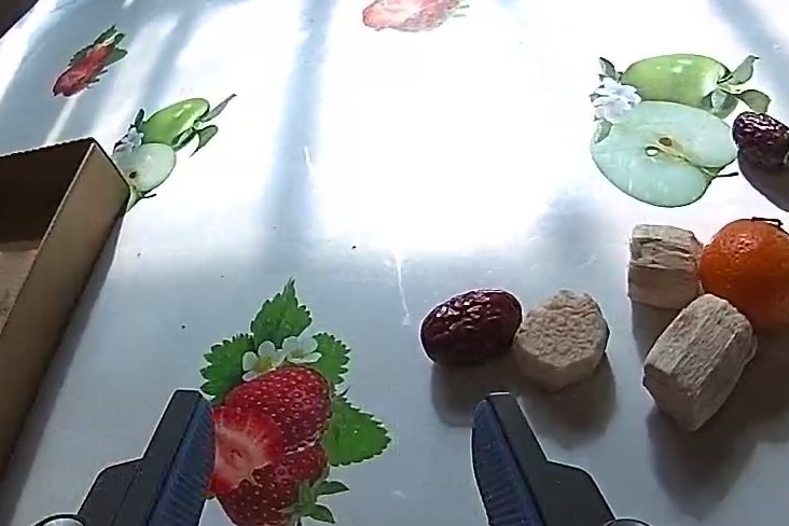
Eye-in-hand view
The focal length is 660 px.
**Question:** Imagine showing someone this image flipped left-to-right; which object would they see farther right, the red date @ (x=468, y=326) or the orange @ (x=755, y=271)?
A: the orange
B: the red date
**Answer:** B

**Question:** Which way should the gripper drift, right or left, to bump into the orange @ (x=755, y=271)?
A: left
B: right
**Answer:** B

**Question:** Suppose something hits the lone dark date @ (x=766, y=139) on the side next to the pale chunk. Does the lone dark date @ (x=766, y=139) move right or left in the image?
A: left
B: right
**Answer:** B

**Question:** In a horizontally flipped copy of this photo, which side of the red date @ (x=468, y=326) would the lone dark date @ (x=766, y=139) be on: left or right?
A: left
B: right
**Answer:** A

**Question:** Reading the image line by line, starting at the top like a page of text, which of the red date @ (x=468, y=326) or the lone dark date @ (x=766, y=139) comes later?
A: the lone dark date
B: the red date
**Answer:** B

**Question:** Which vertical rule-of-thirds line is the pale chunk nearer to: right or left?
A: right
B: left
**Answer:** A

